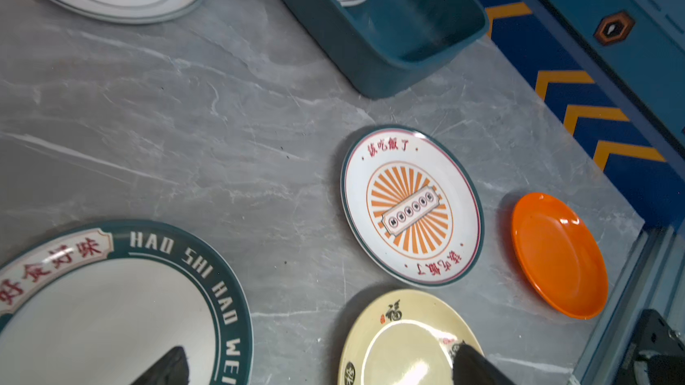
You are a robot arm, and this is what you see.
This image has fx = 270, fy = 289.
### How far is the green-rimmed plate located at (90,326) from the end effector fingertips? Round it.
approx. 0.19 m

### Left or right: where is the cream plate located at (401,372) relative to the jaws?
right

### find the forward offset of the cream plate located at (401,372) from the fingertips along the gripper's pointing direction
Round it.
approx. 0.10 m

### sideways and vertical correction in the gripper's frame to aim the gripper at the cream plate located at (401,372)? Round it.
right: 0.07 m / down: 0.15 m

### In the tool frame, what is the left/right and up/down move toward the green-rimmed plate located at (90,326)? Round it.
left: 0.16 m / down: 0.07 m

